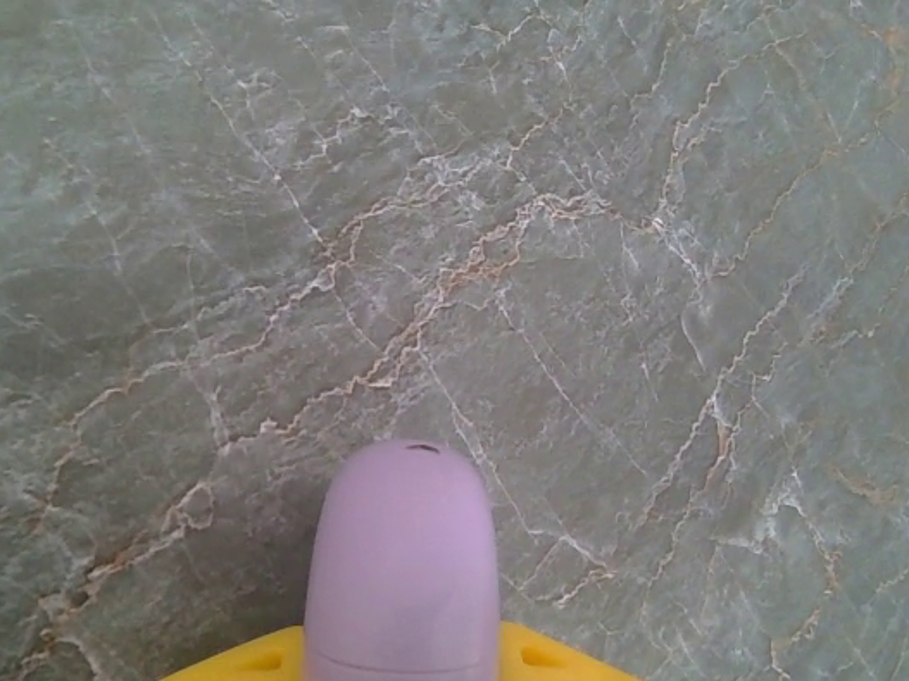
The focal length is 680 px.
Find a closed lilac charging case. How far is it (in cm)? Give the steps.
Pixel: (401, 604)
Edges: (303, 631), (496, 638)
Apparent span = sqrt((496 - 303)**2 + (638 - 631)**2) = 193 px
Physical span ~ 1.9 cm
Distance from the camera = focal length * physical span / apparent span = 680 * 1.9 / 193 = 6.7 cm
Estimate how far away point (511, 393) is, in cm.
13.0
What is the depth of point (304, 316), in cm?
11.3
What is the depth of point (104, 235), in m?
0.10
